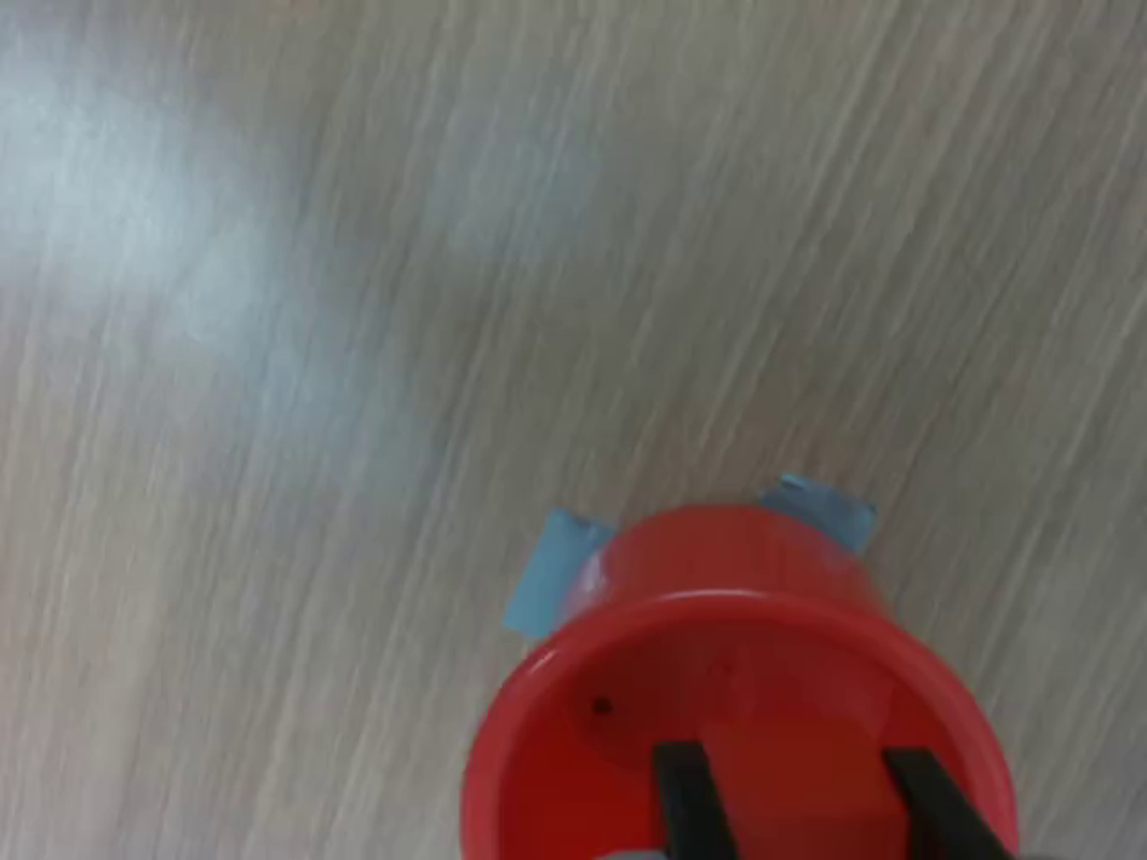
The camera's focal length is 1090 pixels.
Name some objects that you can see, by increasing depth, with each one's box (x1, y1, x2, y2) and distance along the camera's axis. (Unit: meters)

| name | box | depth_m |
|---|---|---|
| blue tape | [760, 475, 876, 554] | 0.250 |
| blue tape | [502, 509, 617, 640] | 0.259 |

